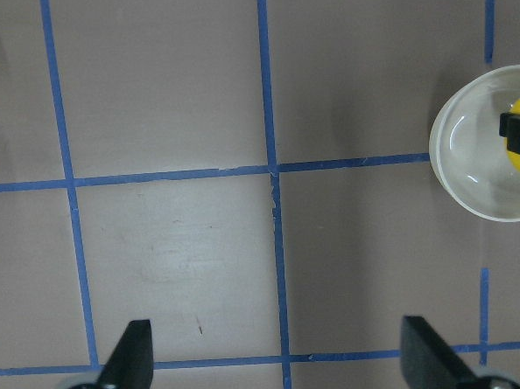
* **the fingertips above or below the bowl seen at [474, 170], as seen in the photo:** below
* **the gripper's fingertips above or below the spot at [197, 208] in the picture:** below
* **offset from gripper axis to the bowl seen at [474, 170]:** right by 248 mm, up by 36 mm
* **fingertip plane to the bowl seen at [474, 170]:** 307 mm
